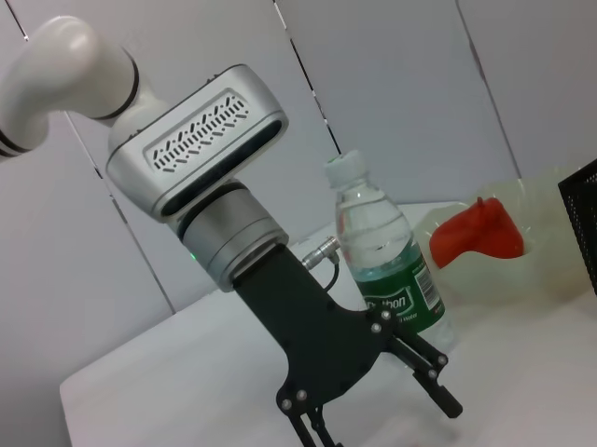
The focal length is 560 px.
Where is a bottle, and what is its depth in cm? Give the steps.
Pixel: (388, 271)
Opposite edges: (347, 264), (413, 236)
Apparent span = √((413 − 347)² + (264 − 236)²) = 72 px
Physical span ≈ 5.8 cm
Distance from the camera = focal length × physical span ÷ apparent span = 560 × 5.8 ÷ 72 = 45.1 cm
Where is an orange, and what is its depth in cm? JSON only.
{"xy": [481, 238], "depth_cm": 54.2}
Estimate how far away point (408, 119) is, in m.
0.865
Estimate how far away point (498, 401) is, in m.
0.377
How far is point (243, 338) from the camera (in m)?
0.706
